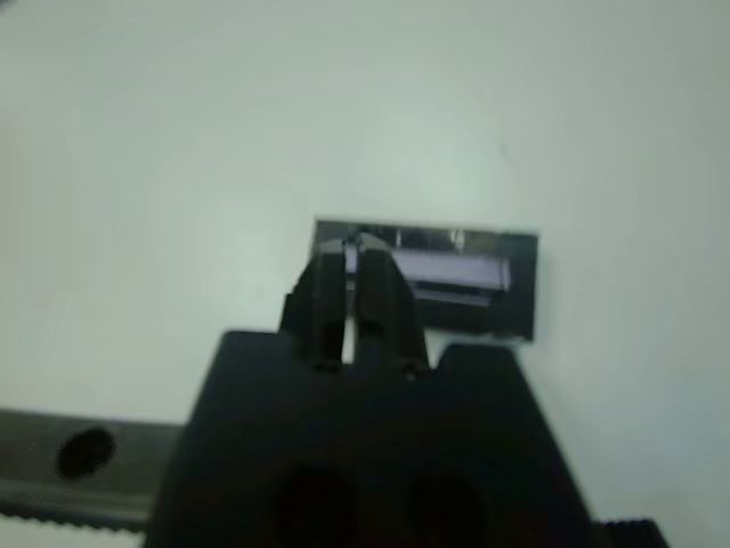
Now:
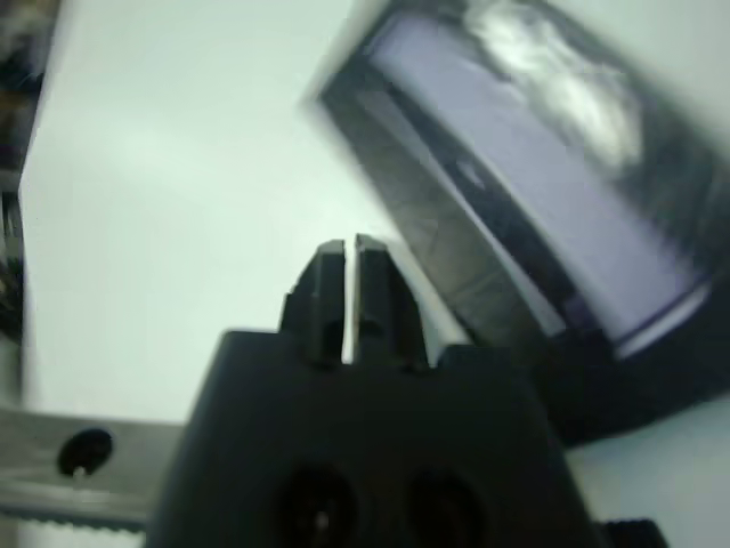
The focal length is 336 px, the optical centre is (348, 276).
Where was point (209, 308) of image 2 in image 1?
[261, 232]
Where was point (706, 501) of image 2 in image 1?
[590, 330]
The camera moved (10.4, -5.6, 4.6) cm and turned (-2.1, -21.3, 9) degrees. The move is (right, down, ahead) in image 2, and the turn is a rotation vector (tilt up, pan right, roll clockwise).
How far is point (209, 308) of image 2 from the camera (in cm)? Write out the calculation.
Same point in image 1: (261, 232)
Lens distortion: small
Without the rotation = (261, 232) rotated by (2.1, 21.3, -9) degrees = (381, 225)
Disparity in x = 381 − 209 = 172 px
Pixels from centre = 381 − 348 = 33 px
Depth = (focal length × move right − pixels from centre × move ahead) / disparity = (336 × 10.4 − 33 × 4.6) / 172 = (3494.4 − 151.8) / 172 = 3342.6 / 172 = 19.4 cm
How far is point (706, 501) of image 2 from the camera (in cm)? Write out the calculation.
Same point in image 1: (590, 330)
Lens distortion: too large to triangulate
Estimated depth ≈ 7.5 cm
